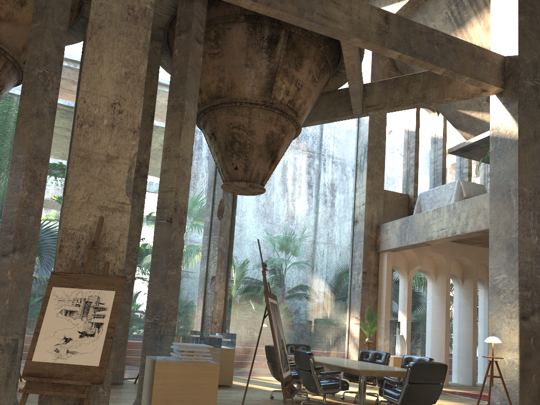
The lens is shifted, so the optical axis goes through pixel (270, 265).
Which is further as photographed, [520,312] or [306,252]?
[306,252]

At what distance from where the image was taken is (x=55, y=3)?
6.07m

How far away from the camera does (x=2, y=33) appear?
259 inches

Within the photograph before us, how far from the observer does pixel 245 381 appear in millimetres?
9999

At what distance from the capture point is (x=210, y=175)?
40845 millimetres

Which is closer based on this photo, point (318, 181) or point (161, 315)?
point (161, 315)

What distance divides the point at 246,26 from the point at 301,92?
1.42m

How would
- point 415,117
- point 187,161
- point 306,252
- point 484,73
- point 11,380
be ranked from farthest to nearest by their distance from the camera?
1. point 306,252
2. point 415,117
3. point 484,73
4. point 187,161
5. point 11,380

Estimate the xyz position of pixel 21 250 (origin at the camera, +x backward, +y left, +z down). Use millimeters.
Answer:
(-5646, 3029, -176)

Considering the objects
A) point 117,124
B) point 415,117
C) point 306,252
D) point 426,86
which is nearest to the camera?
point 117,124

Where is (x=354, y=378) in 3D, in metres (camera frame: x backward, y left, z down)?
(-8.03, -1.46, 1.97)

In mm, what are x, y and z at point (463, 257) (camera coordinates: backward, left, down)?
(-12819, -5346, -209)

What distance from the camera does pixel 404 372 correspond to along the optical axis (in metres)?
6.56

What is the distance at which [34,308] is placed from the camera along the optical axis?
1428 inches

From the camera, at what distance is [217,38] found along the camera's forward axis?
755 cm

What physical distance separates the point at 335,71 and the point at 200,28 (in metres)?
3.38

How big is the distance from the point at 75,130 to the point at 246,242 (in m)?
46.7

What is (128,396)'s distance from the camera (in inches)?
274

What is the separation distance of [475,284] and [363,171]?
4.47m

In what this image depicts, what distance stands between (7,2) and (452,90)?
24.5 ft

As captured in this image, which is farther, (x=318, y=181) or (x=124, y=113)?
(x=318, y=181)

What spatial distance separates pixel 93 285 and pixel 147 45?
273 centimetres

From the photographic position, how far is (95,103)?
4.72m
